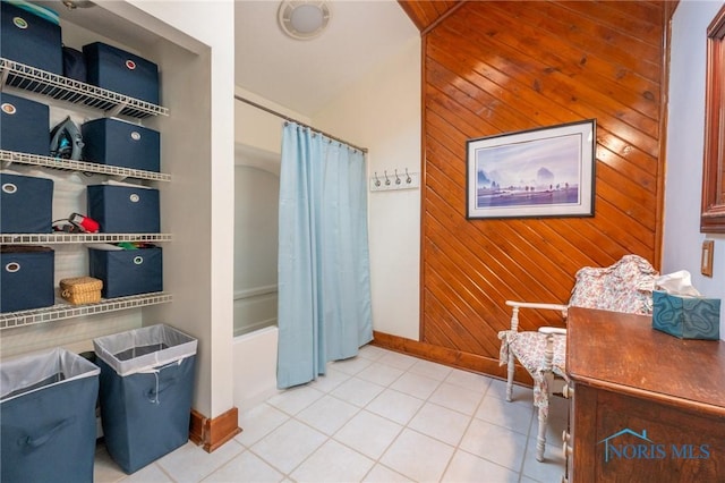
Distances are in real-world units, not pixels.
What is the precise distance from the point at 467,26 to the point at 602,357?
2.61 metres

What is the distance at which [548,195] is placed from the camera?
2.08 meters

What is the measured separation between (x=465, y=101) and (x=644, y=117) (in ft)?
3.74

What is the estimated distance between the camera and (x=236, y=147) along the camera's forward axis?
8.41ft

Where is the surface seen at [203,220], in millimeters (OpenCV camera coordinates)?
(-831, -109, 1516)

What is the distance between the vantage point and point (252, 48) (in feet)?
7.41

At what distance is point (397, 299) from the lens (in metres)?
2.77

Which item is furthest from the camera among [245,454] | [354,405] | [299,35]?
[299,35]

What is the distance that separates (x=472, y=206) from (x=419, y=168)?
0.59 metres

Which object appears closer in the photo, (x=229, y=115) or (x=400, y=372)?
(x=229, y=115)

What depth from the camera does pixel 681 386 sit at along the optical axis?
0.64m

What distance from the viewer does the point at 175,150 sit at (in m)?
1.63

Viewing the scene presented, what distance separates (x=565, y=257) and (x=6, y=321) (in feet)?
9.65

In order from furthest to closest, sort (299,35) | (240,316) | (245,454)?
(240,316) → (299,35) → (245,454)

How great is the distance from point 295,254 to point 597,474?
1843 mm

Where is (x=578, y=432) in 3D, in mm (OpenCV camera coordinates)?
(507, 448, 682)

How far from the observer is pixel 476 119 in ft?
7.66

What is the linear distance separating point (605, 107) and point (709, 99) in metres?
0.83

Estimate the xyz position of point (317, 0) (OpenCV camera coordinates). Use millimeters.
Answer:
(-314, -1692, 2041)

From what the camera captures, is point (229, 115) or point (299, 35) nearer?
point (229, 115)

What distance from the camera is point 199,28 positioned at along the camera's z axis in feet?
4.63

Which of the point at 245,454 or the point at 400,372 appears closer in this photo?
the point at 245,454

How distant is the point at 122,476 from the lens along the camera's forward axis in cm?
132
